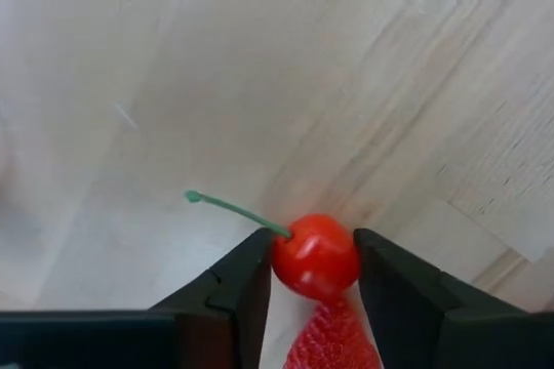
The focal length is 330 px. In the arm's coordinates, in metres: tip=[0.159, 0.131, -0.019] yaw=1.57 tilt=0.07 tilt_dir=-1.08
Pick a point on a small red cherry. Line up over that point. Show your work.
Small red cherry: at (316, 255)
Going straight down, the gripper lands at: (320, 245)
Error right in the image ≈ -0.001 m
Error up in the image ≈ 0.006 m (measured in the arm's xy plane; from this camera angle, the point appears below the landing spot)
Image right, in the arm's axes = (cos(yaw), sin(yaw)) = (cos(1.57), sin(1.57)) = (0.001, 1.000)
Image up, in the arm's axes = (-sin(yaw), cos(yaw)) = (-1.000, 0.001)
Move = error right × image right + error up × image up = -0.001 × (0.001, 1.000) + 0.006 × (-1.000, 0.001) = (-0.006, -0.001) m
New position = tip + move = (0.159, 0.131) + (-0.006, -0.001) = (0.153, 0.130) m
Length of the move = √((-0.006)² + (-0.001)²) = 0.006 m
Lined up before moving (within 0.02 m)? 0.006 < 0.02, so yes
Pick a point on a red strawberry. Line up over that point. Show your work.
Red strawberry: at (330, 338)
Going straight down, the gripper lands at: (320, 245)
Error right in the image ≈ 0.004 m
Error up in the image ≈ -0.024 m
Image right, in the arm's axes = (cos(yaw), sin(yaw)) = (cos(1.57), sin(1.57)) = (0.001, 1.000)
Image up, in the arm's axes = (-sin(yaw), cos(yaw)) = (-1.000, 0.001)
Move = error right × image right + error up × image up = 0.004 × (0.001, 1.000) + (-0.024) × (-1.000, 0.001) = (0.024, 0.004) m
New position = tip + move = (0.159, 0.131) + (0.024, 0.004) = (0.183, 0.135) m
Length of the move = √(0.024² + 0.004²) = 0.024 m
Lined up before moving (within 0.02 m)? 0.024 ≥ 0.02, so no
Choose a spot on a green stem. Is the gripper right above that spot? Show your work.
Green stem: at (236, 209)
Going straight down, the gripper lands at: (320, 245)
Error right in the image ≈ -0.025 m
Error up in the image ≈ 0.015 m
Image right, in the arm's axes = (cos(yaw), sin(yaw)) = (cos(1.57), sin(1.57)) = (0.001, 1.000)
Image up, in the arm's axes = (-sin(yaw), cos(yaw)) = (-1.000, 0.001)
Move = error right × image right + error up × image up = -0.025 × (0.001, 1.000) + 0.015 × (-1.000, 0.001) = (-0.015, -0.025) m
New position = tip + move = (0.159, 0.131) + (-0.015, -0.025) = (0.144, 0.106) m
Length of the move = √((-0.015)² + (-0.025)²) = 0.029 m
Lined up (within 0.02 m)? 0.029 ≥ 0.02, so no
